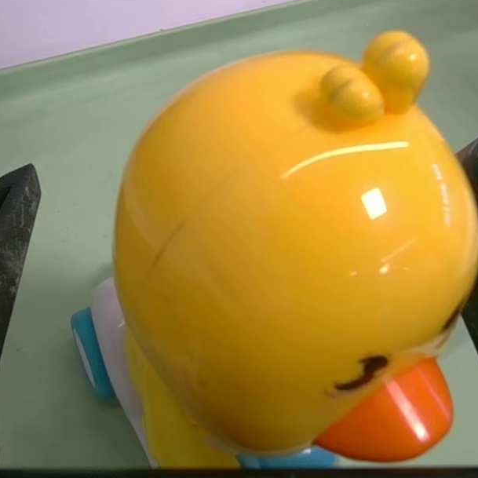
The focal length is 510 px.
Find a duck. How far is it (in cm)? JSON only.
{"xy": [287, 250], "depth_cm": 5.5}
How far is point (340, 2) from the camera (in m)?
0.28
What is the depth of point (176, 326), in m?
0.06
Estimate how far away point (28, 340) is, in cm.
15.6
